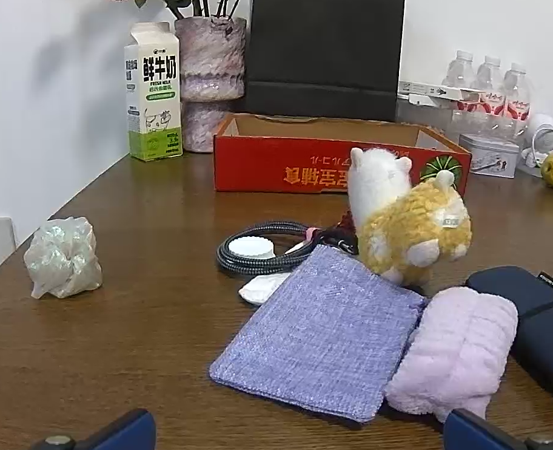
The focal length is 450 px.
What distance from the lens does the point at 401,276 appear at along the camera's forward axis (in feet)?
1.063

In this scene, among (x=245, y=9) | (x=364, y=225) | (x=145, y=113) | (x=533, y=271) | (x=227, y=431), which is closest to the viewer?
(x=227, y=431)

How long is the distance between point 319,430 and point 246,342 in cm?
7.2

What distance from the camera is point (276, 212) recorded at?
50.1 centimetres

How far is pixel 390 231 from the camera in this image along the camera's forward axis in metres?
0.311

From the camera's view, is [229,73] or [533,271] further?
[229,73]

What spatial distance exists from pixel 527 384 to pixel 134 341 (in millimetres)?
251

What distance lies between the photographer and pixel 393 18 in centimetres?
68.9

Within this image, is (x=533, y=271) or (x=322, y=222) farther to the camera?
(x=322, y=222)

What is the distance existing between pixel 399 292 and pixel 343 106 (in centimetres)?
50.5

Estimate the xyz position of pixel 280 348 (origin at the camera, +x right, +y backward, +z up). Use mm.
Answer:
(2, -258, -72)

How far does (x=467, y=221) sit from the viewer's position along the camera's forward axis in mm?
290

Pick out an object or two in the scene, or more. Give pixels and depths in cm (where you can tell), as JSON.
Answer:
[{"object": "crumpled clear bag", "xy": [63, 257]}, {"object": "yellow-and-white plush alpaca", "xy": [409, 217], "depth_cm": 29.0}, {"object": "coiled dark cable", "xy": [234, 263]}, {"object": "wooden table", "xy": [0, 333], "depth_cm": 27.3}, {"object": "rolled lilac towel", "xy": [453, 358], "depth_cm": 20.1}, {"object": "milk carton", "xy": [154, 91], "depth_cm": 69.8}]

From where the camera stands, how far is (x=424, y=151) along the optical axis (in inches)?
21.33

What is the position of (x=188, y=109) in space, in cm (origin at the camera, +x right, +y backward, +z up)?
(-15.2, -76.4, 20.3)

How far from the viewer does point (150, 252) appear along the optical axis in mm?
398

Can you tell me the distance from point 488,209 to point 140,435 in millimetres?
562

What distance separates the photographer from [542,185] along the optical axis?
74.9cm
